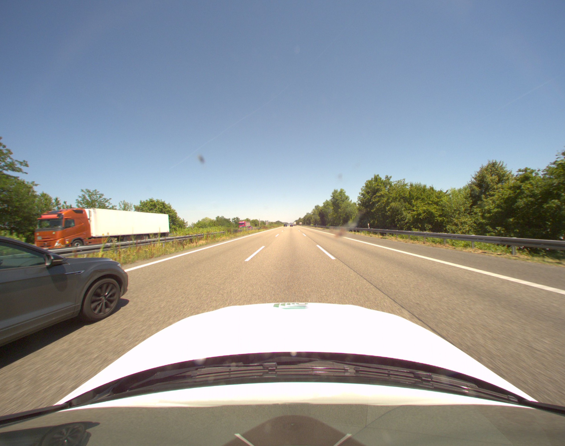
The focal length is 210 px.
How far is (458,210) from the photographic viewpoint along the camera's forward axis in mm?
20707

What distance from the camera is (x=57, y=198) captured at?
40.0 meters

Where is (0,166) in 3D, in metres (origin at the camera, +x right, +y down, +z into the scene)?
(-31.82, -6.29, 24.96)

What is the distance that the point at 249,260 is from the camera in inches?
359

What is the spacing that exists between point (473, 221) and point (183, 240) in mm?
22524

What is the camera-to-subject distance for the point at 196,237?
1776 centimetres

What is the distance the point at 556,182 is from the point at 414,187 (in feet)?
43.8

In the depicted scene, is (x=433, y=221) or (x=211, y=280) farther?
(x=433, y=221)

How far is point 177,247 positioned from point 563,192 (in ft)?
71.8

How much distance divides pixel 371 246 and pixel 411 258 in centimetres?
457

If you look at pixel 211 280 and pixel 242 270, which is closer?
pixel 211 280

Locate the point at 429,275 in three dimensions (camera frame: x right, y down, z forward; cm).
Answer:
(410, 143, 588)

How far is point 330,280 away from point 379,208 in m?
24.5

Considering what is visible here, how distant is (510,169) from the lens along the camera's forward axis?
20257 millimetres

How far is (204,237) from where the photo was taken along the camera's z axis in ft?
65.9

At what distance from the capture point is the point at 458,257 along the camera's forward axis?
28.5 feet

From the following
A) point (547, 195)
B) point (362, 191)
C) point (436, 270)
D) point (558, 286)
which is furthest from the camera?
point (362, 191)

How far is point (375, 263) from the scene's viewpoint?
789cm

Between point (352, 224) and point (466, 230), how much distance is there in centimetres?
2218

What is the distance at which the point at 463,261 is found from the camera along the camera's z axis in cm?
769

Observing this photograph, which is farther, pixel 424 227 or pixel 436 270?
pixel 424 227

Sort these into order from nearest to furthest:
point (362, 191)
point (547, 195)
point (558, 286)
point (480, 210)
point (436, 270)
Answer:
1. point (558, 286)
2. point (436, 270)
3. point (547, 195)
4. point (480, 210)
5. point (362, 191)

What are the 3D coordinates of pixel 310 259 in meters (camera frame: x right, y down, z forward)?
(1.21, 1.54, 9.24)
